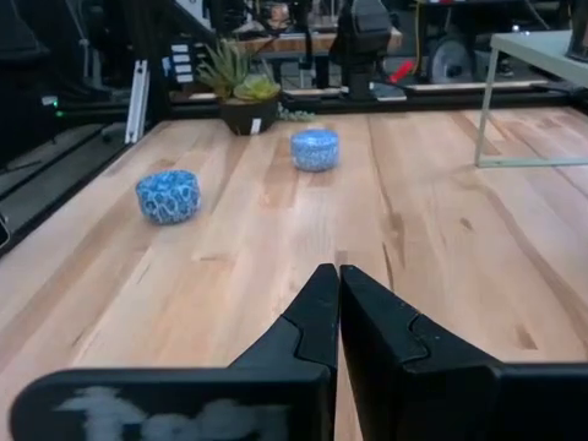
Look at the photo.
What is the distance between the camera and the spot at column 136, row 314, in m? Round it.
Approximately 0.30 m

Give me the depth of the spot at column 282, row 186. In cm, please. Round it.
Approximately 48 cm

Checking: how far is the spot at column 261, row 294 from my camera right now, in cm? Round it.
Approximately 31 cm

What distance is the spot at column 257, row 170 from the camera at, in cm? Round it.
Approximately 52 cm

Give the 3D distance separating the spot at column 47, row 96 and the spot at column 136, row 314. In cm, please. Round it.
Approximately 64 cm

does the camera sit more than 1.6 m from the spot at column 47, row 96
No

